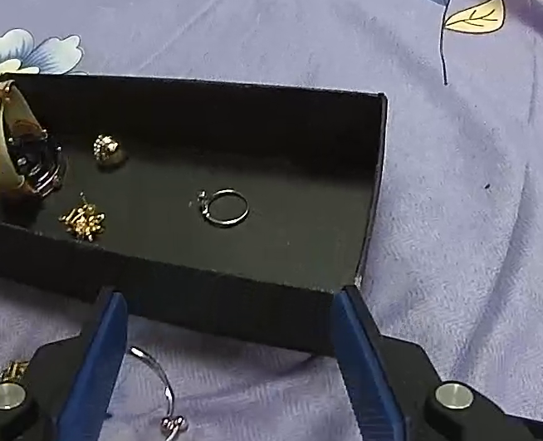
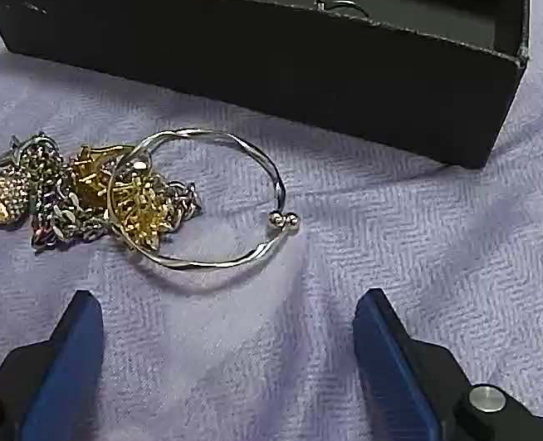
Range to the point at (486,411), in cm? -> 7.7
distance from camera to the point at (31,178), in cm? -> 15.1
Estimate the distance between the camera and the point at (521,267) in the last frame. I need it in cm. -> 12.6
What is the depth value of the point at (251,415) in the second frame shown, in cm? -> 11.4
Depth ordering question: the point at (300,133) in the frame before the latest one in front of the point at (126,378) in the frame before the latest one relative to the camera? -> No
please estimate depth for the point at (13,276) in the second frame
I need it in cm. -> 13.8
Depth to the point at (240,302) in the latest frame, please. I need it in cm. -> 13.0
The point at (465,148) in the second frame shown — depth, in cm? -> 14.0
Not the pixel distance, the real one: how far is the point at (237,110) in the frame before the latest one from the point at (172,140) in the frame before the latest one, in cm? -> 4.2
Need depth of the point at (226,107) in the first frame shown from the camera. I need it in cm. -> 21.7
